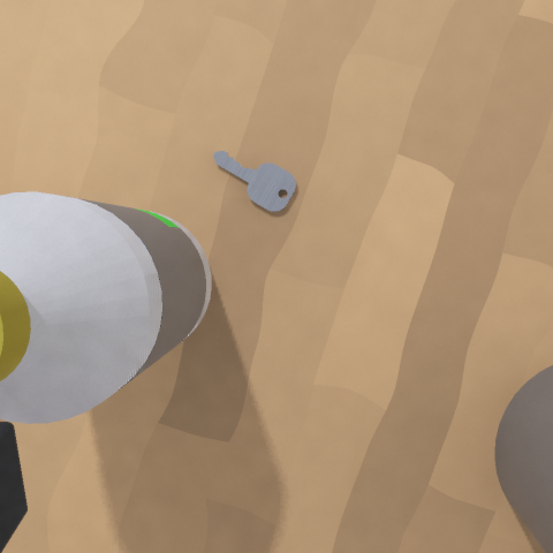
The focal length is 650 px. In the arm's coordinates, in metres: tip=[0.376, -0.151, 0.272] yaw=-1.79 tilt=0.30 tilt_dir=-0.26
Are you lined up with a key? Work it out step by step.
Key: pixel (262, 181)
Spot straight below the gripper: (315, 323)
Gap right in the image ≈ -0.025 m
Gap up in the image ≈ 0.063 m
Image right, in the arm's axes = (cos(yaw), sin(yaw)) = (cos(-1.79), sin(-1.79)) = (-0.217, -0.976)
Image up, in the arm's axes = (-sin(yaw), cos(yaw)) = (0.976, -0.217)
Move = gap right × image right + gap up × image up = -0.025 × (-0.217, -0.976) + 0.063 × (0.976, -0.217) = (0.067, 0.011) m
New position = tip + move = (0.376, -0.151) + (0.067, 0.011) = (0.443, -0.140) m
Length of the move = √(0.067² + 0.011²) = 0.068 m
Lined up (within 0.02 m)? 0.068 ≥ 0.02, so no
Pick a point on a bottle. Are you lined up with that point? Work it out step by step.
Bottle: pixel (33, 307)
Spot straight below the gripper: (315, 323)
Gap right in the image ≈ -0.066 m
Gap up in the image ≈ 0.021 m
Image right, in the arm's axes = (cos(yaw), sin(yaw)) = (cos(-1.79), sin(-1.79)) = (-0.217, -0.976)
Image up, in the arm's axes = (-sin(yaw), cos(yaw)) = (0.976, -0.217)
Move = gap right × image right + gap up × image up = -0.066 × (-0.217, -0.976) + 0.021 × (0.976, -0.217) = (0.035, 0.060) m
New position = tip + move = (0.376, -0.151) + (0.035, 0.060) = (0.411, -0.091) m
Length of the move = √(0.035² + 0.060²) = 0.069 m
Lined up (within 0.02 m)? 0.069 ≥ 0.02, so no
